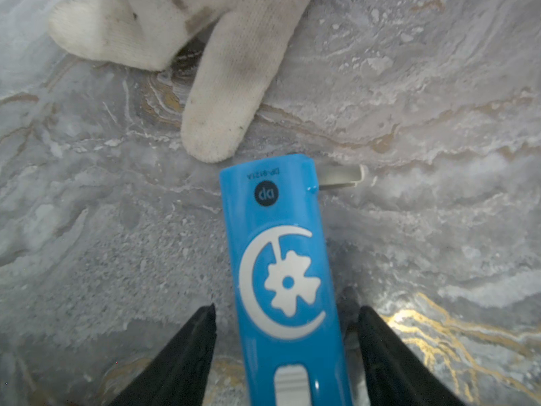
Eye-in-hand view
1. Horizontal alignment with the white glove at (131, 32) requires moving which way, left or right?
left
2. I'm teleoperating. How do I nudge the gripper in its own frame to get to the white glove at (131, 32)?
left by 72 millimetres, then up by 102 millimetres, then forward by 64 millimetres
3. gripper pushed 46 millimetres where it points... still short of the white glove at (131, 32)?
yes
